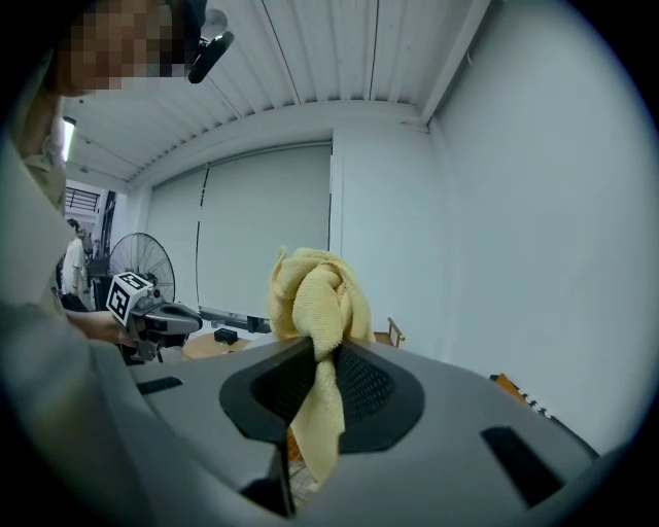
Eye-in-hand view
Operator: quick check: pixel (453, 257) or pixel (273, 146) closer to cam?
Robot: pixel (453, 257)
Operator: quick check: pixel (269, 123) or pixel (192, 219) closer to cam?
Robot: pixel (269, 123)
Operator: quick q: pixel (308, 176) under 300 cm from the cam? Return a boolean.
Robot: true
Operator: What's the range from the camera to pixel (237, 251)?
Robot: 165 cm
Operator: In this picture, how far from the camera is pixel (207, 289)?
Robot: 173 cm
Operator: Now find how far pixel (308, 176) is from pixel (237, 251).
Robot: 116 cm
